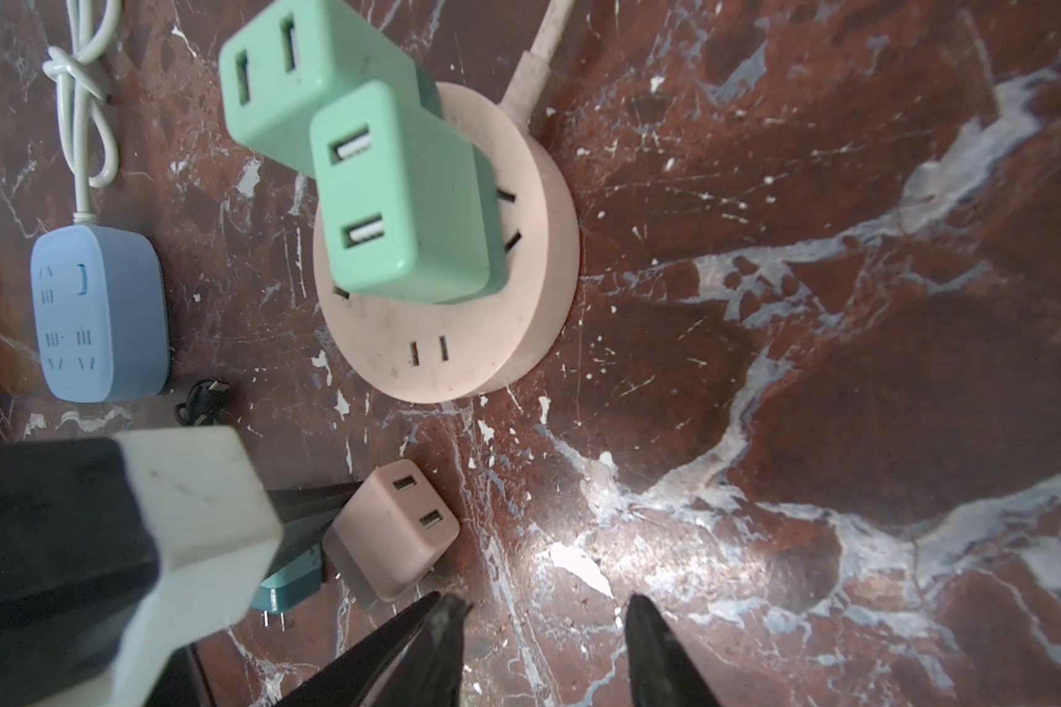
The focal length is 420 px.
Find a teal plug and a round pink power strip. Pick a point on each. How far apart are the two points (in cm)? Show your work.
Teal plug: pixel (308, 50), depth ≈ 9.6 cm
Round pink power strip: pixel (428, 352), depth ≈ 14.5 cm
Gap across the image ≈ 6.4 cm
Depth gap = 14.5 − 9.6 = 4.9 cm
Total distance = √(gap across the image² + depth gap²) = √(6.4² + 4.9²) = 8.1 cm
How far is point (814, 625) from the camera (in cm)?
13.0
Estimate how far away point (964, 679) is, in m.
0.12
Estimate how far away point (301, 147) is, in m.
0.11
